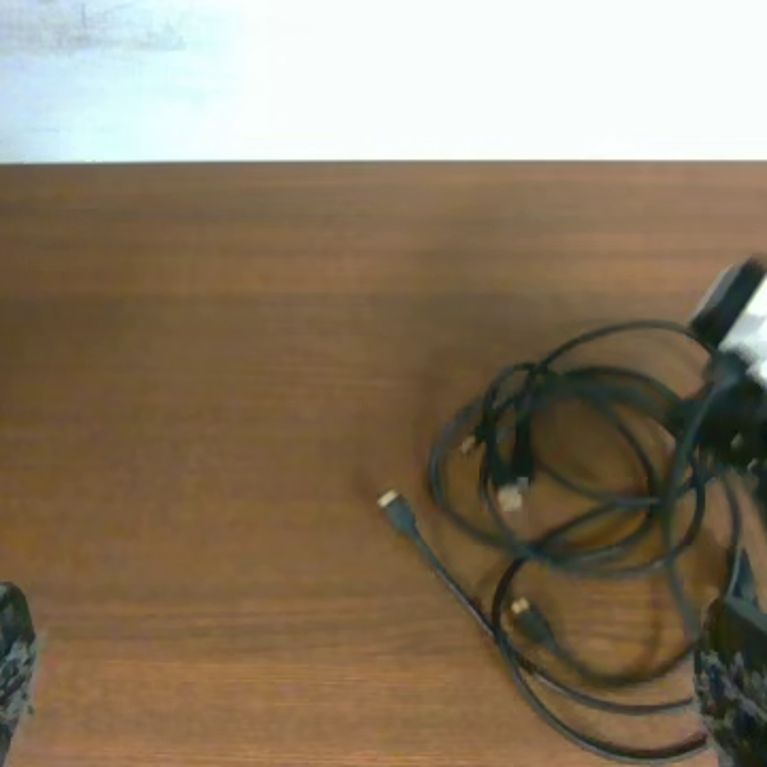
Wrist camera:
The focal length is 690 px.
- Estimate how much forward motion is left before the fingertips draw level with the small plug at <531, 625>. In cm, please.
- Around 24.9cm.
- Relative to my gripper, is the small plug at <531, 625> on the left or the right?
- Right.
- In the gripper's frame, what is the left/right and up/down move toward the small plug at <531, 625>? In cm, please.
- Right 9.5cm; down 25.1cm.
